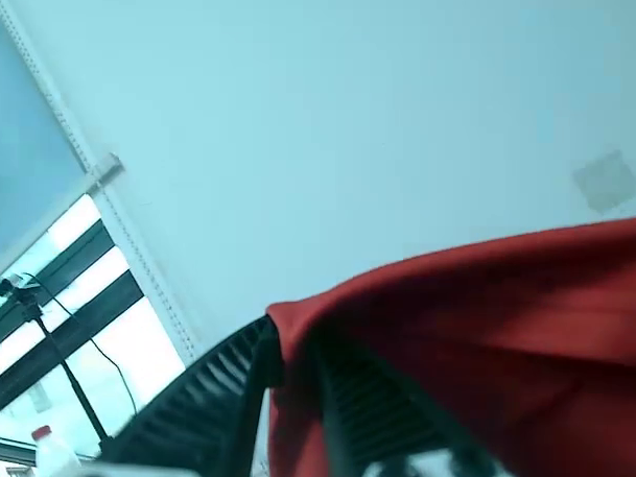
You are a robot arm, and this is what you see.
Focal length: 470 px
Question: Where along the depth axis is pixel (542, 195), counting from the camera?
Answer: I'd say 23.4 in.

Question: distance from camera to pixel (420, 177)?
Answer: About 25.4 in.

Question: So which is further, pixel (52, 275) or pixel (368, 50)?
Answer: Pixel (52, 275) is the farther one.

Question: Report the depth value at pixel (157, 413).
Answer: It's roughly 3.5 in from the lens.

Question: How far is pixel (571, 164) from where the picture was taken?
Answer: Close to 23.0 in.

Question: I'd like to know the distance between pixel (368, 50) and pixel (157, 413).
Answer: My estimate is 26.2 in.

